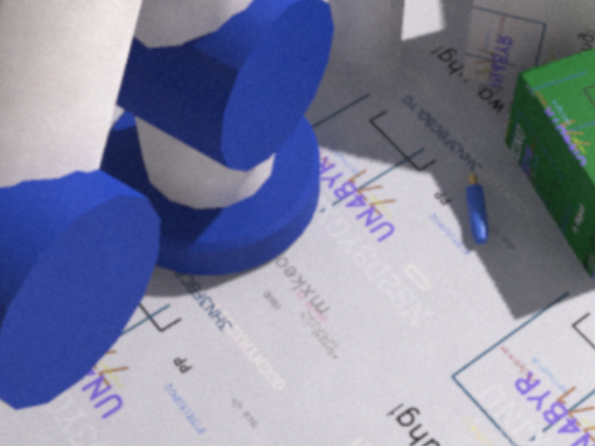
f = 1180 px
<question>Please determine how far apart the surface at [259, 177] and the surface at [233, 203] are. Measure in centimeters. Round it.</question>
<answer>2 cm.</answer>
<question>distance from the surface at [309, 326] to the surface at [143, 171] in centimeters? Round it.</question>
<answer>14 cm.</answer>
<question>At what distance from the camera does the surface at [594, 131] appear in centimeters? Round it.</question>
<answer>70 cm.</answer>
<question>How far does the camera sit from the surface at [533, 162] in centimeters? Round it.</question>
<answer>75 cm.</answer>
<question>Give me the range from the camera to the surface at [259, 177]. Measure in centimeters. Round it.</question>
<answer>72 cm.</answer>
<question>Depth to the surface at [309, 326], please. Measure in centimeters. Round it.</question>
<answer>71 cm.</answer>
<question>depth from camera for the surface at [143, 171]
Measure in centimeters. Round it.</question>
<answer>74 cm.</answer>
